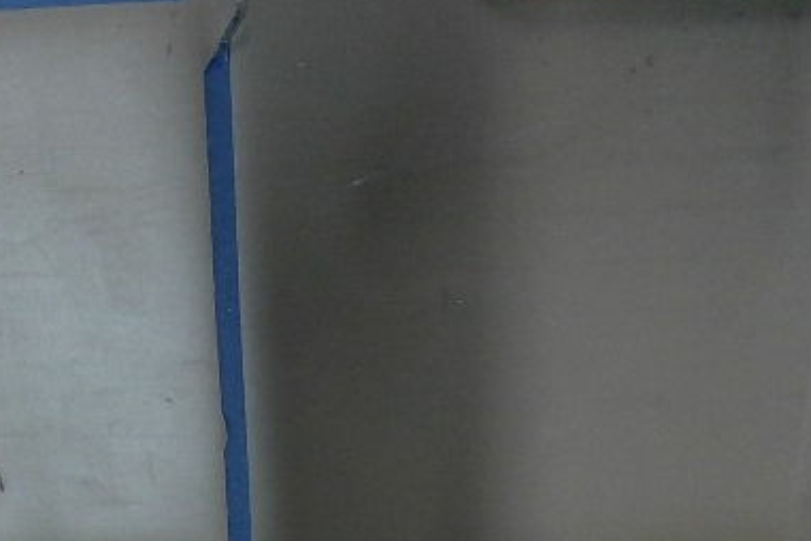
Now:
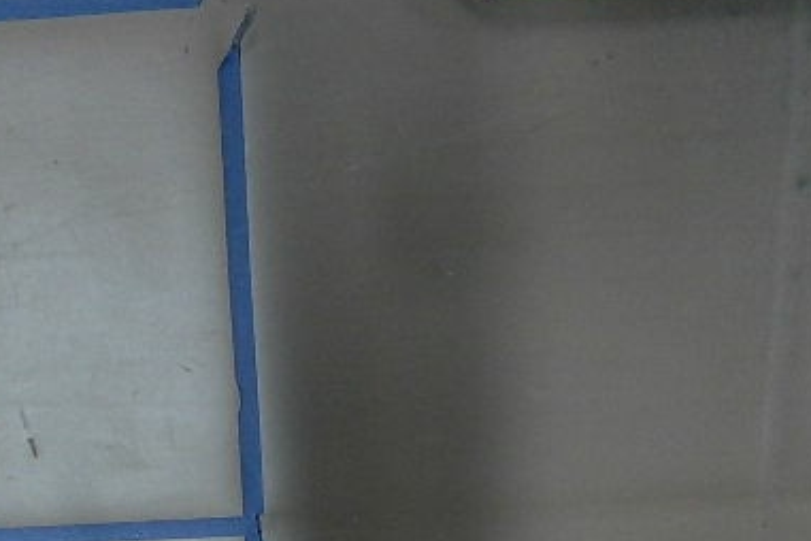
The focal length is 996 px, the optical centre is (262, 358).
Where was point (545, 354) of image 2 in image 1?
[563, 390]
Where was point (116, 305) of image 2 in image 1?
[89, 331]
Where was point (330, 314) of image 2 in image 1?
[327, 343]
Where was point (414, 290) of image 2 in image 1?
[420, 319]
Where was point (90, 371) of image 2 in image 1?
[61, 401]
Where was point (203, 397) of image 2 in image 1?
[186, 430]
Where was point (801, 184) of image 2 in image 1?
out of view
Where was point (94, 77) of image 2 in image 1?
[64, 78]
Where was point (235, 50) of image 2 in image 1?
[223, 49]
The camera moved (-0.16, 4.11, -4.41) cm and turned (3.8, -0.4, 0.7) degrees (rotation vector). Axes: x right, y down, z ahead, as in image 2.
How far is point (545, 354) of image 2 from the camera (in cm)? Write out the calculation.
Match in image 1: (563, 390)
Lens distortion: small
With the camera's turn undone = (563, 390) rotated by (-3.8, 0.4, -0.7) degrees = (573, 453)
Parallax in y = 453 - 354 = 99 px
Pixels from centre = 453 - 358 = 95 px
Depth = (focal length * move down - pixels from centre * move ahead) / parallax = (996 * 4.11 - 95 * (-4.41)) / 99 = (4093.56 - (-418.95)) / 99 = 4512.51 / 99 = 45.6 cm
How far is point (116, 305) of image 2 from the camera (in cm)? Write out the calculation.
Match in image 1: (89, 331)
Lens distortion: small
With the camera's turn undone = (89, 331) rotated by (-3.8, 0.4, -0.7) degrees = (96, 399)
Parallax in y = 399 - 305 = 94 px
Pixels from centre = 399 - 358 = 41 px
Depth = (focal length * move down - pixels from centre * move ahead) / parallax = (996 * 4.11 - 41 * (-4.41)) / 94 = (4093.56 - (-180.81)) / 94 = 4274.37 / 94 = 45.5 cm
